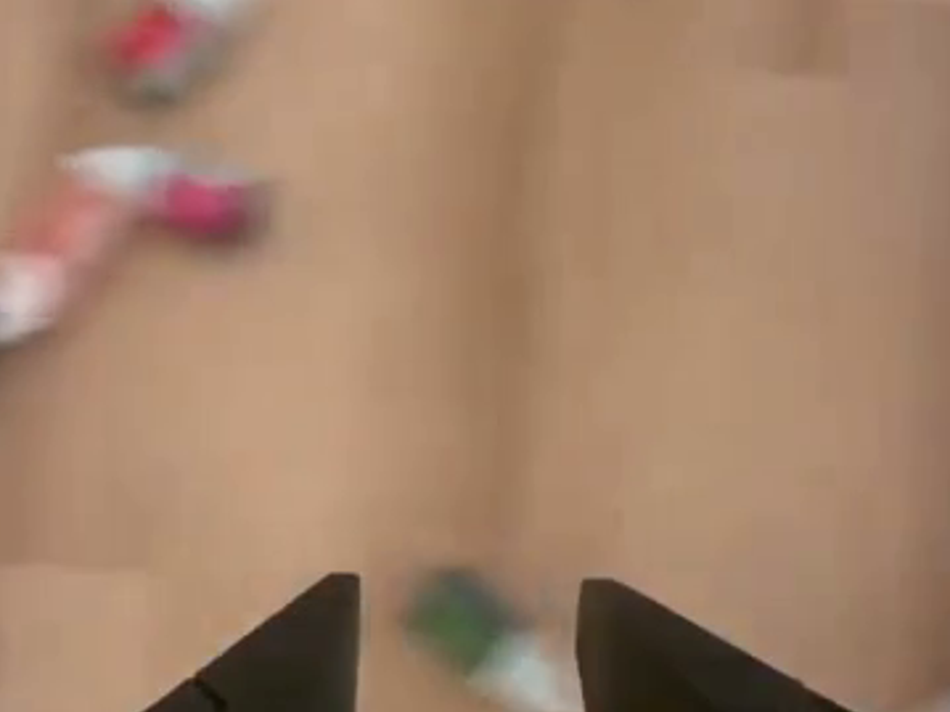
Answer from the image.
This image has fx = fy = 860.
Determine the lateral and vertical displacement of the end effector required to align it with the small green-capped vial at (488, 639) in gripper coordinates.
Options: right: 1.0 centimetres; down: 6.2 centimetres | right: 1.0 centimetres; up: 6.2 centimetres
right: 1.0 centimetres; down: 6.2 centimetres
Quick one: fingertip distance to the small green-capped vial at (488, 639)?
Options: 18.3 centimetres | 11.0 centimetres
11.0 centimetres
